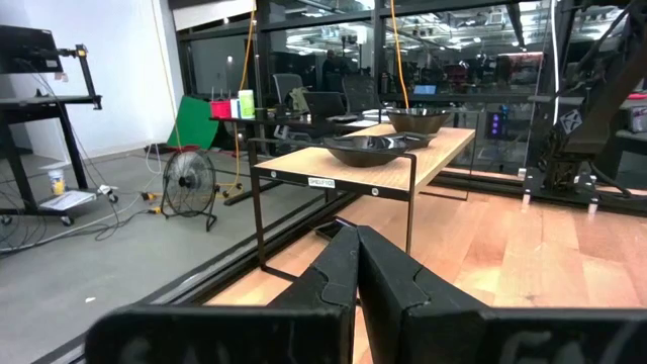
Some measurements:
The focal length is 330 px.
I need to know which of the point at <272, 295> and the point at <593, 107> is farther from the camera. point at <593, 107>
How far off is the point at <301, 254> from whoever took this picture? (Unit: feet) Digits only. 1.6
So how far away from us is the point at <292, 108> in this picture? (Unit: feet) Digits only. 9.6
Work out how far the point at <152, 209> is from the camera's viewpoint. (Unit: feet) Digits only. 10.4
